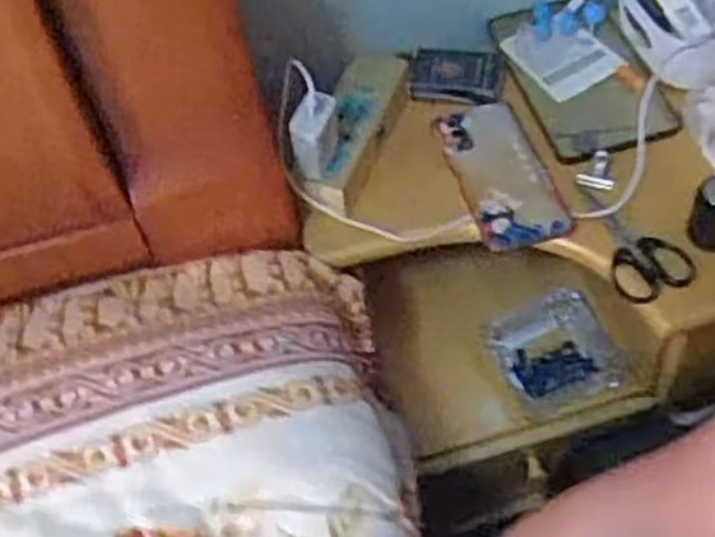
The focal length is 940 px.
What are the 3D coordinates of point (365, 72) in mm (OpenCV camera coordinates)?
(7, -182, 864)

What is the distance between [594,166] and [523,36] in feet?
0.608

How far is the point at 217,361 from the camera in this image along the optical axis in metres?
0.687

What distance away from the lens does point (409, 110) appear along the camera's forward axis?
2.853 ft

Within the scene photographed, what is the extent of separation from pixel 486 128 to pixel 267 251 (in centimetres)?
23.7

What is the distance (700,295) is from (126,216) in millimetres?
457

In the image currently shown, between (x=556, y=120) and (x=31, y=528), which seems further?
(x=556, y=120)

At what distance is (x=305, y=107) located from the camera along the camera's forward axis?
75.2cm

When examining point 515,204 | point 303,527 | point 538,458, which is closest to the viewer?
point 303,527

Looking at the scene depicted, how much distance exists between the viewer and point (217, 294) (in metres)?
0.745

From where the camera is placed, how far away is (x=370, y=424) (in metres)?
0.672

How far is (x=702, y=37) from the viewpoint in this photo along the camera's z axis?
0.811 m

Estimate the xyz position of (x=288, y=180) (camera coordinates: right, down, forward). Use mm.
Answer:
(-58, -74, 784)

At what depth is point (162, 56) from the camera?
27.07 inches

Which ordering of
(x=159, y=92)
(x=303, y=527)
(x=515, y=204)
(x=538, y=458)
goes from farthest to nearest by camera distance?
1. (x=538, y=458)
2. (x=515, y=204)
3. (x=159, y=92)
4. (x=303, y=527)

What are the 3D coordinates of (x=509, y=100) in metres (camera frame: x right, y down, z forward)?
(0.141, -0.157, 0.867)

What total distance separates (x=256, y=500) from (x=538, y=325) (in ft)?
1.228

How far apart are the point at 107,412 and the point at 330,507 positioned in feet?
0.565

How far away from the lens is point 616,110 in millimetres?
858

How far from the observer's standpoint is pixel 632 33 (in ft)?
2.881

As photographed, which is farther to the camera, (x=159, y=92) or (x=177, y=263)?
(x=177, y=263)

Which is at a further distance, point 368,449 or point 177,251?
point 177,251

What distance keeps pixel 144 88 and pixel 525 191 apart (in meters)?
0.322
